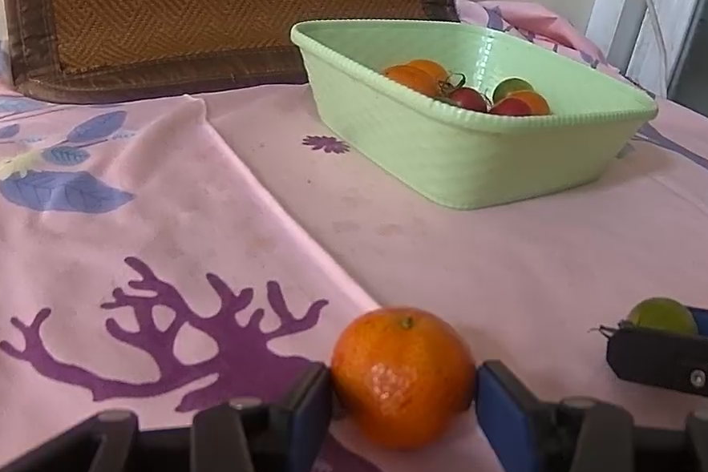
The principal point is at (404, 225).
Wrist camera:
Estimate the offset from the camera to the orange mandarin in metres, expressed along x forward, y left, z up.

(0.140, 0.002, -0.033)

